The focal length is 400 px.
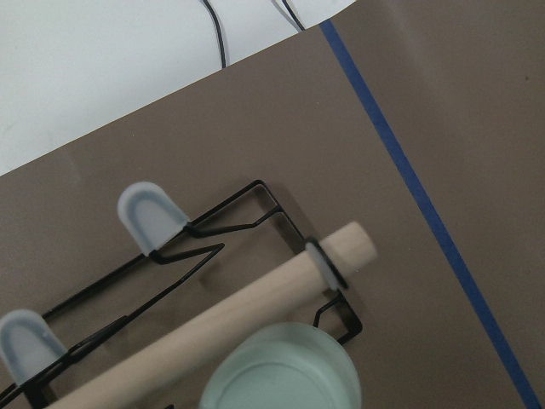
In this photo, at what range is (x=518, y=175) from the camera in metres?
0.30

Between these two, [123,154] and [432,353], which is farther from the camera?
[123,154]

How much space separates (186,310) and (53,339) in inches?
6.28

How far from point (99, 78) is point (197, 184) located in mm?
217

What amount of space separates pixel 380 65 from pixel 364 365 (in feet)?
0.76

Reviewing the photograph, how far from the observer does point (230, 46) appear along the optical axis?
43.1 cm

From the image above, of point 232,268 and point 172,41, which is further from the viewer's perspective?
point 172,41

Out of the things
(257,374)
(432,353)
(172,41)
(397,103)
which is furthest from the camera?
(172,41)

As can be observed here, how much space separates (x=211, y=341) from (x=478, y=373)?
24.8 centimetres

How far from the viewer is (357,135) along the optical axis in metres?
0.31

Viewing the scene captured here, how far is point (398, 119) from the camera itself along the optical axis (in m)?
0.31

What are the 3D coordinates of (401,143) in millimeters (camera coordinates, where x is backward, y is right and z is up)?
(-307, 100, 49)

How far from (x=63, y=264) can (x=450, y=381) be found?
1.001 feet

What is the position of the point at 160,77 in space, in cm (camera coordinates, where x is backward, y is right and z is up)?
(-43.0, -12.2, 13.9)

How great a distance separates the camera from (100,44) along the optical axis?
438mm

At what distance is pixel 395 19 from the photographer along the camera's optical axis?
31.7 cm

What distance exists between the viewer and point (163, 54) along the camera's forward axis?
1.422ft

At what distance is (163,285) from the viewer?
30.4 cm

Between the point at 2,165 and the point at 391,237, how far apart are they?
409mm

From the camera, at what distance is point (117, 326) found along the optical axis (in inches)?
11.87

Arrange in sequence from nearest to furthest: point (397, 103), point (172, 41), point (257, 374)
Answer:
point (257, 374) → point (397, 103) → point (172, 41)

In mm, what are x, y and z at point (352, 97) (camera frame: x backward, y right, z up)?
(-313, 63, 86)

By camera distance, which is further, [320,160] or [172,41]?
[172,41]
